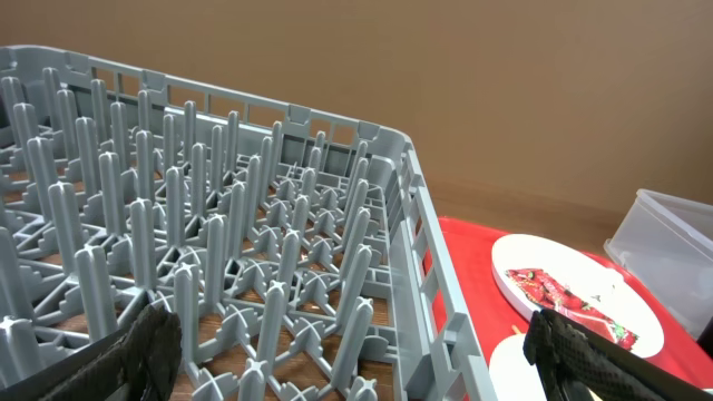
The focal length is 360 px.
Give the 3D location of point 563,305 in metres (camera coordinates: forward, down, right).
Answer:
(0.380, 0.110, 0.216)

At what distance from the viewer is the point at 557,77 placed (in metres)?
0.573

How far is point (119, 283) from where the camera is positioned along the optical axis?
0.901 feet

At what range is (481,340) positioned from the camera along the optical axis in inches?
13.00

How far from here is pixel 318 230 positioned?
39.5 cm

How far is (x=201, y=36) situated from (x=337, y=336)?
1.546ft

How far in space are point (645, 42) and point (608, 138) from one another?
0.156 meters

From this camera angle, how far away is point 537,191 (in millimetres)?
680

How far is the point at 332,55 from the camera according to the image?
54.5 centimetres

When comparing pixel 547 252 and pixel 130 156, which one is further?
pixel 547 252

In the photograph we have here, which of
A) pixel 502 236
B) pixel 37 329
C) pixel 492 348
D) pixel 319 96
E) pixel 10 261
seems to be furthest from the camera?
pixel 319 96

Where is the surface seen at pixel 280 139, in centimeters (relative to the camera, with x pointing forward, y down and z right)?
(46.6, -8.0, -10.1)

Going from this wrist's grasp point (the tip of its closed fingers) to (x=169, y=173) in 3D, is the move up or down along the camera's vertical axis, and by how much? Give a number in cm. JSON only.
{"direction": "up", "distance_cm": 5.6}

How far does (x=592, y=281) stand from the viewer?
1.446 feet

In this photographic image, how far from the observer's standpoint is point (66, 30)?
0.513 m

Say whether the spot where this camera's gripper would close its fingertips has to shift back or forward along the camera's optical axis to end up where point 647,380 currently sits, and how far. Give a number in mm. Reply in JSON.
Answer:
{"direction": "back", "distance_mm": 36}

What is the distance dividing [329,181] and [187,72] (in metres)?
0.281

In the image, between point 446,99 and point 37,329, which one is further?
point 446,99

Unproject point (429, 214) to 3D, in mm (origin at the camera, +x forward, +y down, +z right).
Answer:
(308, 11, 60)

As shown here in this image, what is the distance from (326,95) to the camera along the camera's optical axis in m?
0.575

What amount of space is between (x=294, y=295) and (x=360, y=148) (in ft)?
0.646

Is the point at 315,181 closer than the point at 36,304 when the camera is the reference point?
No

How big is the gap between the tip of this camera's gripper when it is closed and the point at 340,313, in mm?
201

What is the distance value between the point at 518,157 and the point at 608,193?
21.1 centimetres

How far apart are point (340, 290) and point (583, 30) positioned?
532 millimetres

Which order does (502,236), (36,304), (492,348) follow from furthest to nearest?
(502,236), (492,348), (36,304)

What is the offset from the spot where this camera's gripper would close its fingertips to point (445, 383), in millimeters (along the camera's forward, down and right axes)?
(107, 69, 50)
